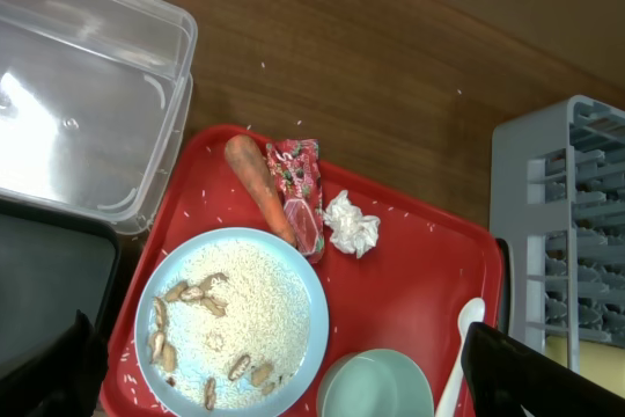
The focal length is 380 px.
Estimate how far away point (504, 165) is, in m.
0.487
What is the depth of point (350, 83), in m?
0.465
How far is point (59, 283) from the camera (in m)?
0.330
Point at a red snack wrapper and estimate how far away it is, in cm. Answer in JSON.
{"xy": [292, 155], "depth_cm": 40.3}
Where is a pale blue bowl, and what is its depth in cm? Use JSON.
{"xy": [285, 395], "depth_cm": 36.6}
